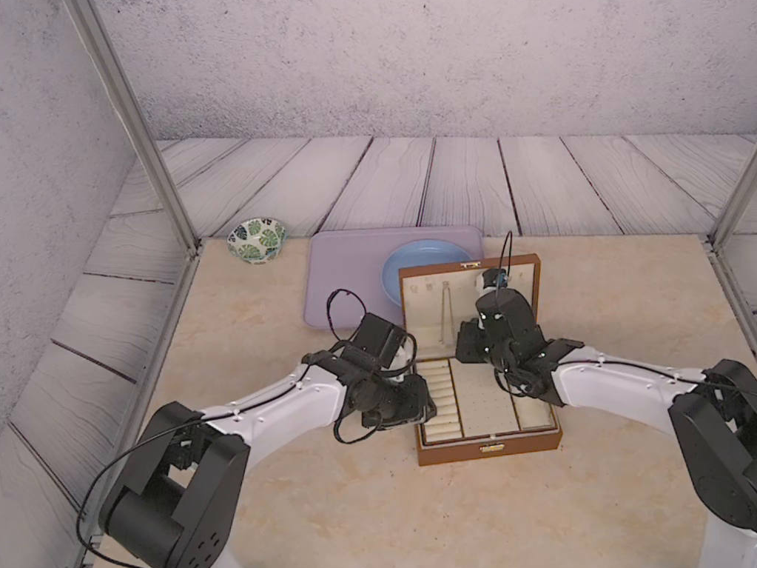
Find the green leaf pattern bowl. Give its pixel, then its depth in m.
(260, 239), 1.219 m
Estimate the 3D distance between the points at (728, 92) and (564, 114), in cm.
29.1
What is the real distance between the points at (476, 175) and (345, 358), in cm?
56.0
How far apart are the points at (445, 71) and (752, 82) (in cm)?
55.1
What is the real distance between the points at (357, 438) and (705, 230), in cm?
94.3
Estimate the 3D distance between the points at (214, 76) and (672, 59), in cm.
79.8
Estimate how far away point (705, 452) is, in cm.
49.4
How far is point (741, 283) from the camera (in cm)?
120.4
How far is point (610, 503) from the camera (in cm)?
86.7
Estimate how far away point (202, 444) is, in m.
0.496
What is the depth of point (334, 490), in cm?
87.9
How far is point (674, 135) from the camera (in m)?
1.075
